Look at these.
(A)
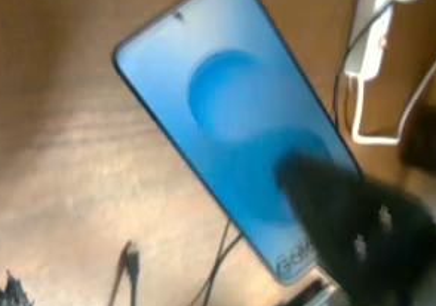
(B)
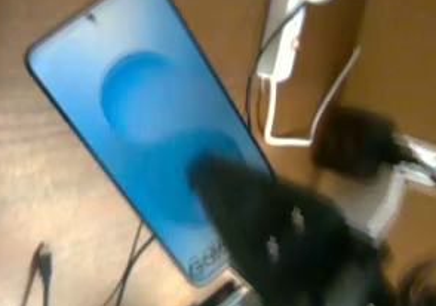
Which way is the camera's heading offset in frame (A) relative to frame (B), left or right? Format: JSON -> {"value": "left"}
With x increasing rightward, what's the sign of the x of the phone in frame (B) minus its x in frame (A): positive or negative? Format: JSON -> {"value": "negative"}
